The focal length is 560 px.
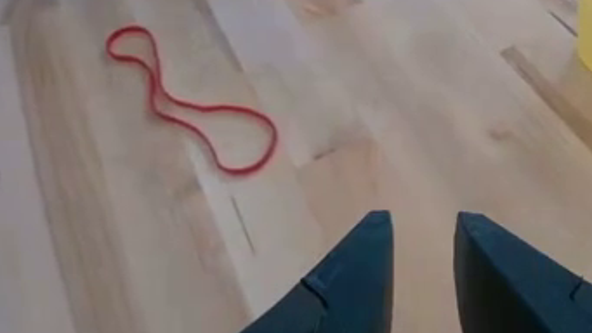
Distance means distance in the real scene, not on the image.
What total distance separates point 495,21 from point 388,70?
0.237ft

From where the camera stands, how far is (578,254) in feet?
0.764

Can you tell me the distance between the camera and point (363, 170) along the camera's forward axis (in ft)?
0.918

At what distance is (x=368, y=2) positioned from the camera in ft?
1.135

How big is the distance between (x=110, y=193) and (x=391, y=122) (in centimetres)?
14.8

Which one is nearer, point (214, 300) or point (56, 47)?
point (214, 300)

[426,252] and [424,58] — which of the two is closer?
[426,252]

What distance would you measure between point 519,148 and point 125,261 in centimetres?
19.7

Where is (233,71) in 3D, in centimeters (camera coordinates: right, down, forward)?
(-3.5, -5.5, 33.5)

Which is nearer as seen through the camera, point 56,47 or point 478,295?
point 478,295

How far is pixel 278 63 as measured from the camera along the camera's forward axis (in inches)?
13.06

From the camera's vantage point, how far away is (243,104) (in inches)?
12.59

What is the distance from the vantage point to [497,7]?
0.323 metres

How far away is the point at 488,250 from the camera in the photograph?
8.4 centimetres

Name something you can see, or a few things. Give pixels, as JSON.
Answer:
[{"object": "thin red rubber band", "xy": [188, 110]}]

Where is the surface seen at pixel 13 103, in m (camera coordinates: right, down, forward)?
(-0.164, -0.038, 0.357)

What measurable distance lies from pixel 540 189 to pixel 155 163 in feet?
0.640

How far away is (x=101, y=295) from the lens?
0.273 m
